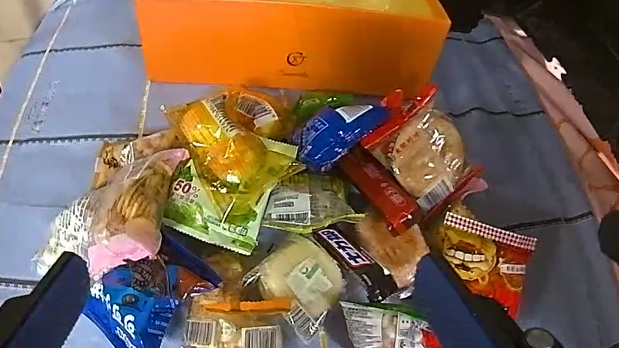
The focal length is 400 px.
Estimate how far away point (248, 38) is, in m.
0.408
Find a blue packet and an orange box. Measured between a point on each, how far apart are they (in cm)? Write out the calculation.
Blue packet: pixel (333, 132), depth ≈ 32.5 cm
Orange box: pixel (232, 7), depth ≈ 37.9 cm
Difference across the image ≈ 15.3 cm
Depth difference = 37.9 - 32.5 = 5.4 cm
Total distance = √(difference across the image² + depth difference²) = √(15.3² + 5.4²) = 16.2 cm
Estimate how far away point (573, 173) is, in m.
0.391
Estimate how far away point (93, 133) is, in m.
0.410
